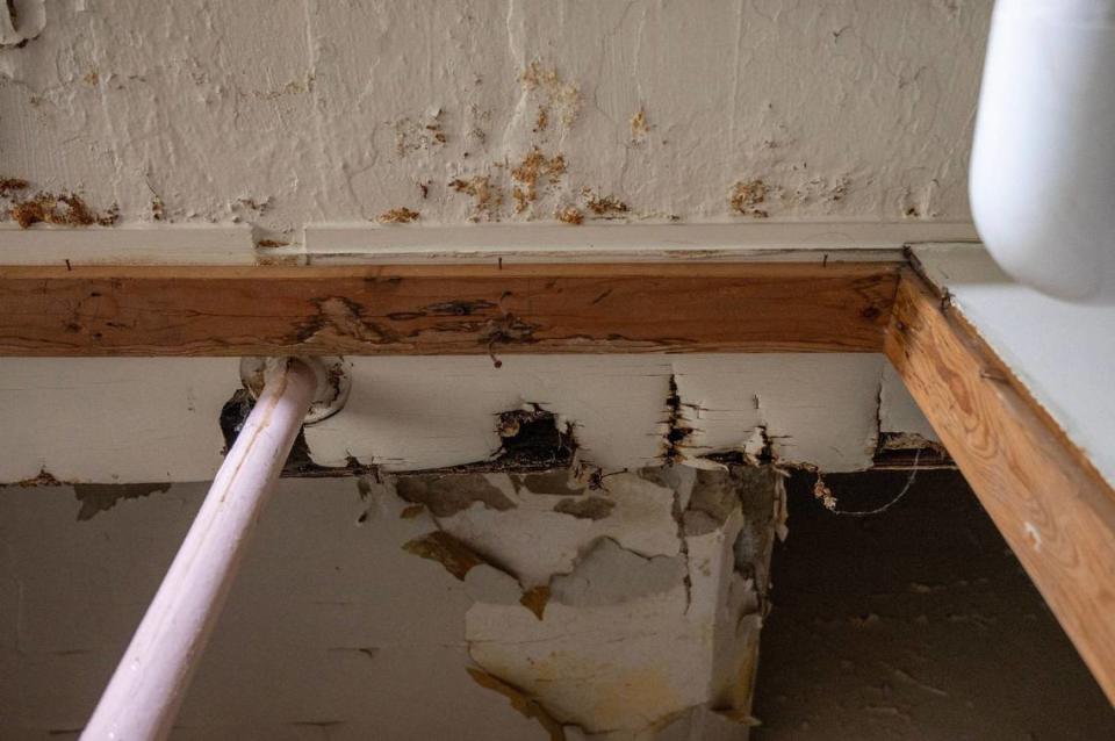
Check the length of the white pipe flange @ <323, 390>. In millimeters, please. 75
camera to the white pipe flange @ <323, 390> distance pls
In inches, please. 30.4
